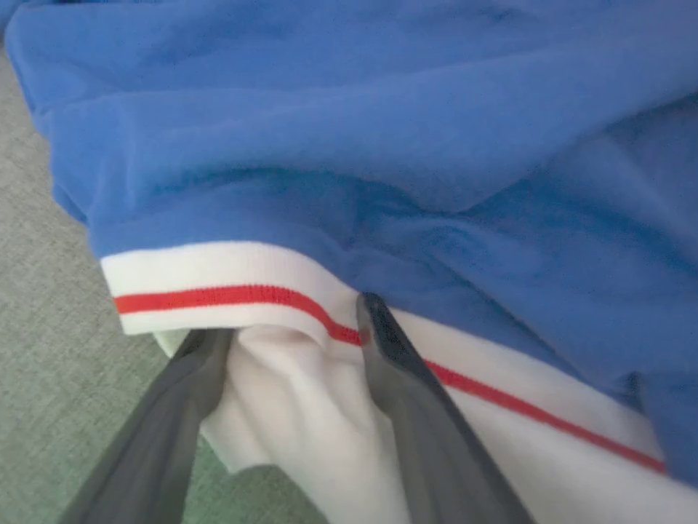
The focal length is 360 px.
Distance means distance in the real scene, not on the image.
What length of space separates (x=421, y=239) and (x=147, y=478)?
3.12 inches

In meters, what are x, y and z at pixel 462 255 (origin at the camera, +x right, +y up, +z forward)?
(0.029, 0.002, 0.097)

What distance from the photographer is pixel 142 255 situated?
79 mm

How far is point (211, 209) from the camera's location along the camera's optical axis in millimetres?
83

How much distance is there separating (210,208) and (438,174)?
0.183 ft

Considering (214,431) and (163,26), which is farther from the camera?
(163,26)

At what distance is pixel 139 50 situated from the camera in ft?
0.384

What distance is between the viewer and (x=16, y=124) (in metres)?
0.114

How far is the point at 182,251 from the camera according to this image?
8.0 cm

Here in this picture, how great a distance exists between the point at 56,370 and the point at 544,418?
11.9 cm

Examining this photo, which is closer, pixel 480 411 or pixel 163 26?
pixel 480 411

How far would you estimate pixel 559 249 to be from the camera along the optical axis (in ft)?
0.326

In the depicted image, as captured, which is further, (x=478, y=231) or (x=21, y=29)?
(x=21, y=29)

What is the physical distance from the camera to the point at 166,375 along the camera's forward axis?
7.0 centimetres

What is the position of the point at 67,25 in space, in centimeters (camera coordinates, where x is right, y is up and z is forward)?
(-10.4, 8.8, 11.7)

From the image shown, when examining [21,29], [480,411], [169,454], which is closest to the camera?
[169,454]

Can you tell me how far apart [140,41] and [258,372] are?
0.122 m

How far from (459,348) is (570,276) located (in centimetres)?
3.4

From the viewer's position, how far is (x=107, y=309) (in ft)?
0.296

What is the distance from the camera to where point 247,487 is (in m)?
0.079

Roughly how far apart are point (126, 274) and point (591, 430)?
0.372 ft

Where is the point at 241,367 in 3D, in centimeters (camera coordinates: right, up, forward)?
(-2.5, -2.5, 8.4)

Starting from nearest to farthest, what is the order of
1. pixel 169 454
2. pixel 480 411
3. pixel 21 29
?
pixel 169 454, pixel 480 411, pixel 21 29
